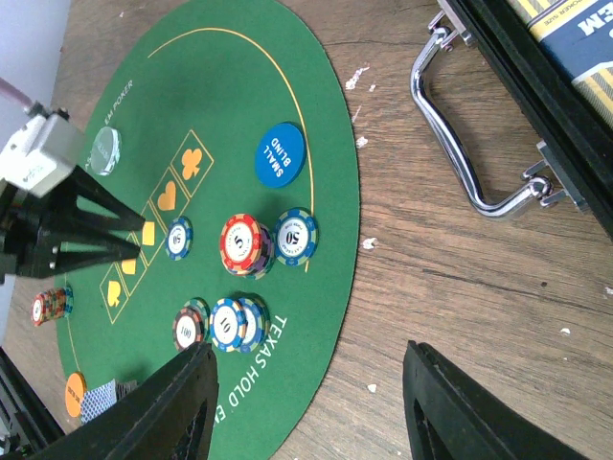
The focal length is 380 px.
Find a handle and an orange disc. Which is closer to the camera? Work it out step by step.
Handle: pixel (537, 187), depth ≈ 15.8 cm
Orange disc: pixel (75, 385), depth ≈ 43.9 cm
Comparison: 15.8 < 43.9
Closer: handle
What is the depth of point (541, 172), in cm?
16.6
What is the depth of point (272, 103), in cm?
29.6
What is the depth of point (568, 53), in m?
0.156
